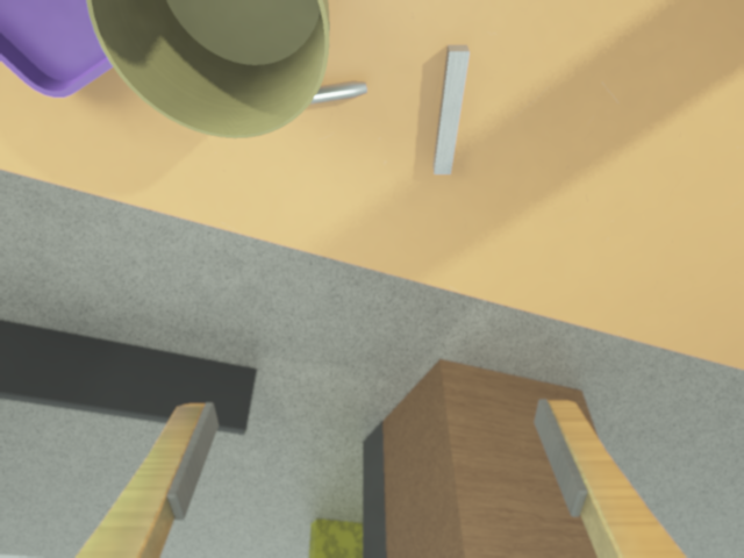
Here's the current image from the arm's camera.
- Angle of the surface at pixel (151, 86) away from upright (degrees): 2°
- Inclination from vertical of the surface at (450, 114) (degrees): 90°
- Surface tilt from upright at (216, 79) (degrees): 5°
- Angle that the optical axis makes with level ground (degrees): 42°
